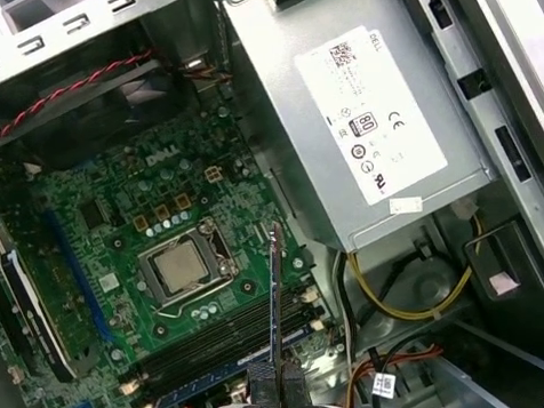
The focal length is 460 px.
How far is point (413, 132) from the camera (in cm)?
21.3
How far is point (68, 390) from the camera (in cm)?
34.5
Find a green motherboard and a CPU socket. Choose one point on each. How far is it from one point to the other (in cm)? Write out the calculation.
Green motherboard: at (135, 248), depth ≈ 35.1 cm
CPU socket: at (191, 265), depth ≈ 34.6 cm
Offset in the image plane ≈ 4.6 cm
Depth offset = 35.1 - 34.6 = 0.5 cm
Total distance = √(offset in the image plane² + depth offset²) = √(4.6² + 0.5²) = 4.6 cm
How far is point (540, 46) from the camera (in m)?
0.198
